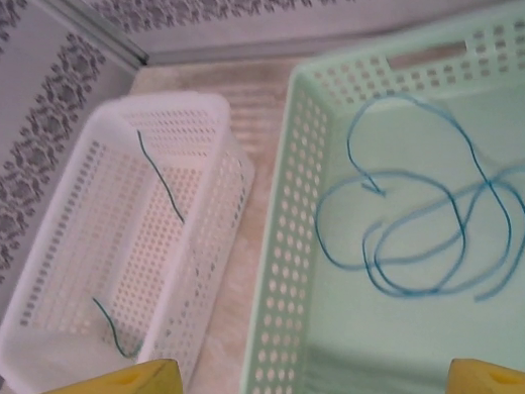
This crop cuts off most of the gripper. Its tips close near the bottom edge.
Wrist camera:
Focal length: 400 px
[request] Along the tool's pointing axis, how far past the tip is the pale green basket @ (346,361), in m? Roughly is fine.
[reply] 0.20 m.
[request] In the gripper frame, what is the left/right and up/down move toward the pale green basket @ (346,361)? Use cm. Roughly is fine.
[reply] Right 3 cm and down 19 cm.
